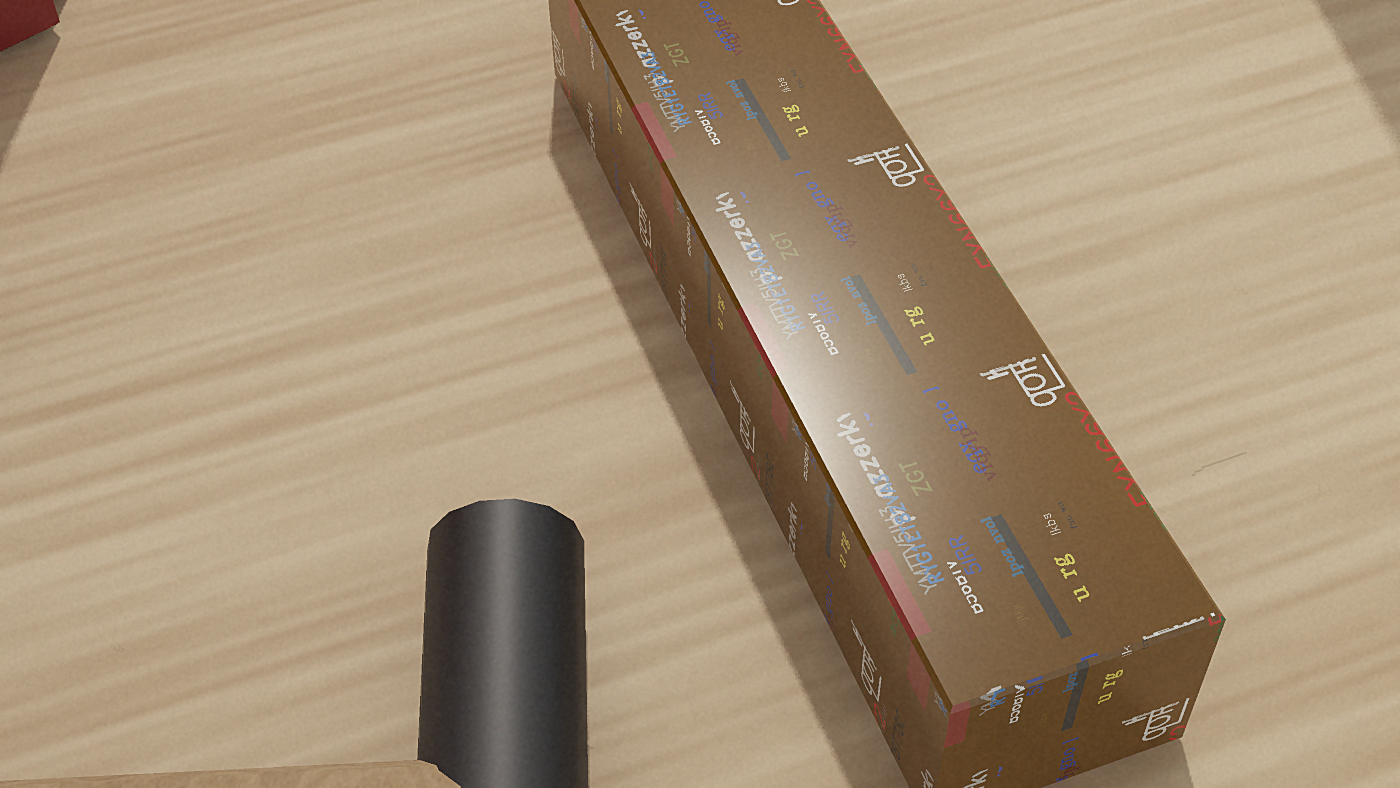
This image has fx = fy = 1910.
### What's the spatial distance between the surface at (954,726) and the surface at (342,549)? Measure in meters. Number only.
0.121

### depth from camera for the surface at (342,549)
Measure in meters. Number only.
0.344

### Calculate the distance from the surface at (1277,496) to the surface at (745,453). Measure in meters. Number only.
0.098

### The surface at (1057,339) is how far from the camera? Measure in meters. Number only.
0.375

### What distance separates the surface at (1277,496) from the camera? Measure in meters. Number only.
0.350

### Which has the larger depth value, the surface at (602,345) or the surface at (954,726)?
surface at (602,345)

